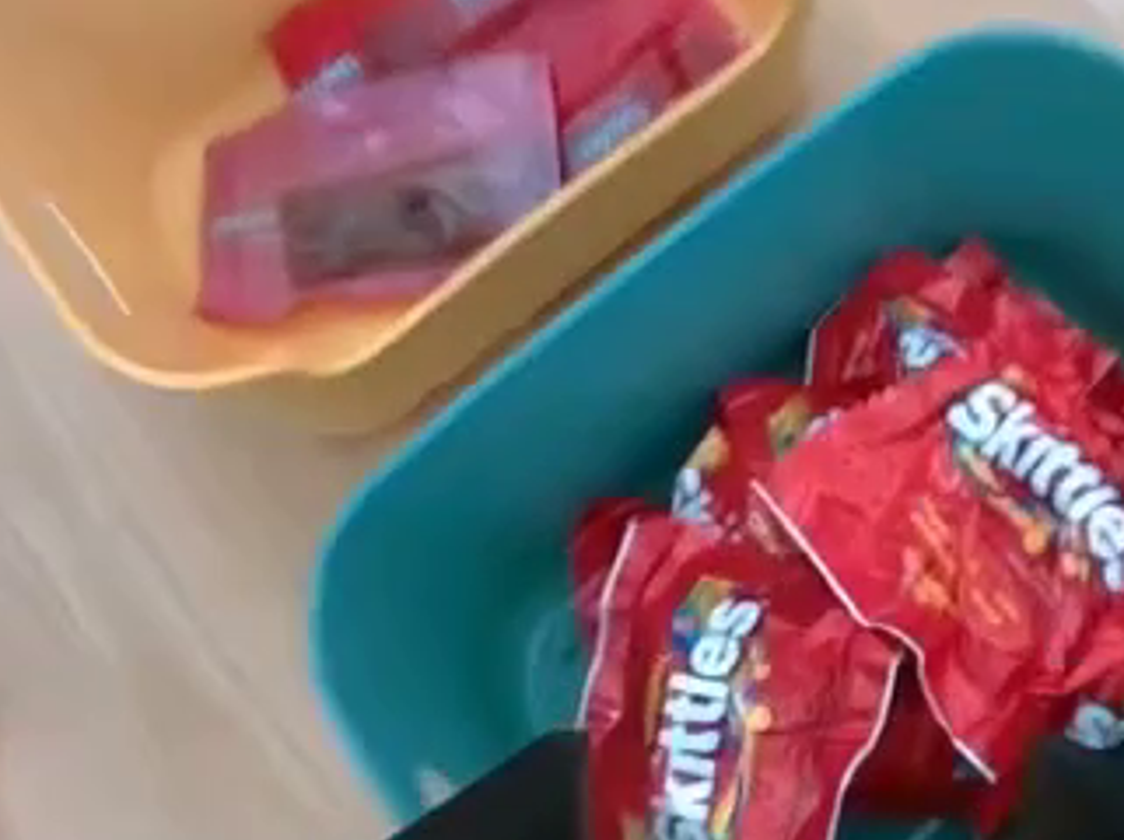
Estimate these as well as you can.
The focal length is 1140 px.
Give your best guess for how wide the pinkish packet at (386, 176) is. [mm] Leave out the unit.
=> 62
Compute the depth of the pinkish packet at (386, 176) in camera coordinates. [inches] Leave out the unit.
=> 12.5
